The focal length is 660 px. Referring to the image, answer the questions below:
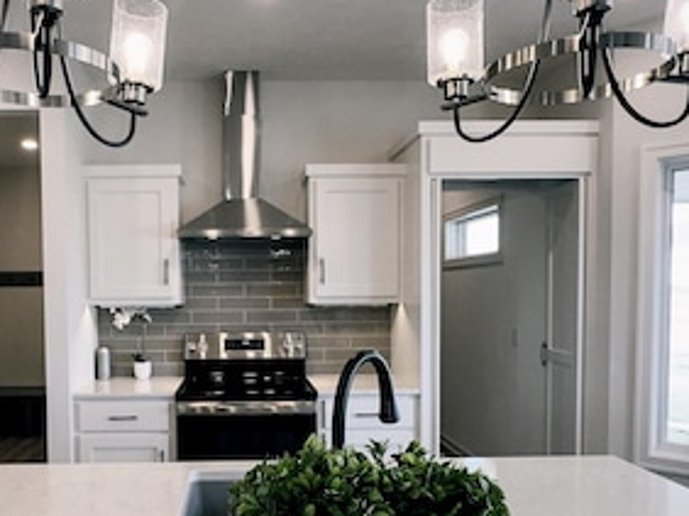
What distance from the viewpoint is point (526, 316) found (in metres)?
4.38

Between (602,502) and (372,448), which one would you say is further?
(602,502)

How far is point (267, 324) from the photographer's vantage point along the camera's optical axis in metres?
4.07

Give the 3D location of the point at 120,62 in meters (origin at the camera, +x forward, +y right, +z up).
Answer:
(1.55, -0.54, 0.46)

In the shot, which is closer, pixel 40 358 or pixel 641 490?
pixel 641 490

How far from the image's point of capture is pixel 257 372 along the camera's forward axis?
377 cm

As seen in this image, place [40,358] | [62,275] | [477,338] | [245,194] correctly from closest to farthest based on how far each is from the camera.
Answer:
1. [62,275]
2. [245,194]
3. [477,338]
4. [40,358]

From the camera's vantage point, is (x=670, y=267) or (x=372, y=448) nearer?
(x=372, y=448)

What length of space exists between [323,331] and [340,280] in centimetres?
44

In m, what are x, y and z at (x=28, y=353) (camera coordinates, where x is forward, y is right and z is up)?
(6.12, -3.20, -0.96)

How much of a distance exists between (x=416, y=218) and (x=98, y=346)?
2046mm

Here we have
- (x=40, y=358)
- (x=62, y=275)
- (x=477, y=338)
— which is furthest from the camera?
(x=40, y=358)

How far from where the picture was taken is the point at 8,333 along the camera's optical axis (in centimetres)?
610

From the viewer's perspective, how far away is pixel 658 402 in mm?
3494

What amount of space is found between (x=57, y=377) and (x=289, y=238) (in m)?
1.57

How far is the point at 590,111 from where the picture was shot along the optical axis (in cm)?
391

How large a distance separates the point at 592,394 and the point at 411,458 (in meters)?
2.71

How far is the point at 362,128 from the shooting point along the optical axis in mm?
4262

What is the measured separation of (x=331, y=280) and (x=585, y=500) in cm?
228

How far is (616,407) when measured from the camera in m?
3.56

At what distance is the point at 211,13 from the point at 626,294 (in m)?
2.48

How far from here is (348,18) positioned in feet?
10.8

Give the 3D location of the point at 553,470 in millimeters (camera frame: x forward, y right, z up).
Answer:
(2013, 598, -641)
